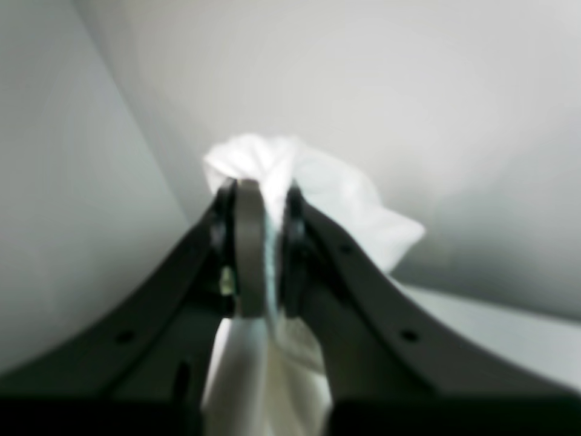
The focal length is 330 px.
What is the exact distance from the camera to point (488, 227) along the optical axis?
572 millimetres

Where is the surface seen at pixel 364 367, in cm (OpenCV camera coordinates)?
(1.4, 3.0, 6.7)

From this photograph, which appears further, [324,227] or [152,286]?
[324,227]

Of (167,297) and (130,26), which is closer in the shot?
(167,297)

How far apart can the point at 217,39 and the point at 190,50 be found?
6.9 centimetres

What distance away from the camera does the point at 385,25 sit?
47.8cm

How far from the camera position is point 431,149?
54.1cm

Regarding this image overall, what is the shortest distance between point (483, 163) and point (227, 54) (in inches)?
18.34

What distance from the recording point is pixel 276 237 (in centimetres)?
10.1

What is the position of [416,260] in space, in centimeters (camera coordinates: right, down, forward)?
(24.5, 8.4, 67.0)

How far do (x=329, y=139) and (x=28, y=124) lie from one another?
0.568m

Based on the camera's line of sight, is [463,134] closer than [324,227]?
No

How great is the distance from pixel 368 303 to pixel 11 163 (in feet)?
2.471

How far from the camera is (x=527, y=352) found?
0.491m

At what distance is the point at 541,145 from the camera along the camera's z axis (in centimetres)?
47.5

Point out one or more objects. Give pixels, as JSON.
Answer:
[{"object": "cloth", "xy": [304, 182]}]

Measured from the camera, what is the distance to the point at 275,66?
1.883ft

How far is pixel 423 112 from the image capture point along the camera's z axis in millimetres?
515
